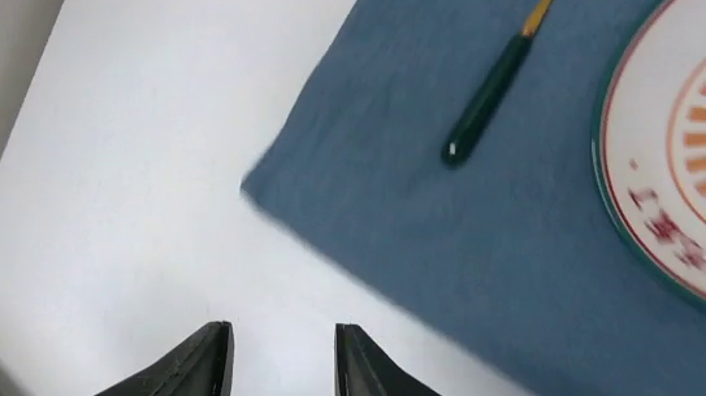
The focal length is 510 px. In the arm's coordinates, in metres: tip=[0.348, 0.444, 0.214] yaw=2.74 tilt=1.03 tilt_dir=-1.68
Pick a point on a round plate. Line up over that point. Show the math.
Round plate: pixel (649, 130)
Where the gripper would land: (423, 327)
Offset right in the image ≈ 0.122 m
Offset up in the image ≈ 0.104 m
Image right, in the arm's axes = (cos(yaw), sin(yaw)) = (cos(2.74), sin(2.74)) = (-0.920, 0.391)
Image up, in the arm's axes = (-sin(yaw), cos(yaw)) = (-0.391, -0.920)
Move = offset right × image right + offset up × image up = 0.122 × (-0.920, 0.391) + 0.104 × (-0.391, -0.920) = (-0.153, -0.048) m
Goal = tip + move = (0.348, 0.444) + (-0.153, -0.048) = (0.195, 0.396) m
Length of the move = √((-0.153)² + (-0.048)²) = 0.160 m
Lined up already (within 0.02 m)? 0.160 ≥ 0.02, so no
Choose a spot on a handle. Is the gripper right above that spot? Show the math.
Handle: pixel (473, 121)
Where the gripper would land: (423, 327)
Offset right in the image ≈ 0.035 m
Offset up in the image ≈ 0.121 m
Image right, in the arm's axes = (cos(yaw), sin(yaw)) = (cos(2.74), sin(2.74)) = (-0.920, 0.391)
Image up, in the arm's axes = (-sin(yaw), cos(yaw)) = (-0.391, -0.920)
Move = offset right × image right + offset up × image up = 0.035 × (-0.920, 0.391) + 0.121 × (-0.391, -0.920) = (-0.080, -0.098) m
Goal = tip + move = (0.348, 0.444) + (-0.080, -0.098) = (0.268, 0.346) m
Length of the move = √((-0.080)² + (-0.098)²) = 0.127 m
Lined up (within 0.02 m)? 0.127 ≥ 0.02, so no
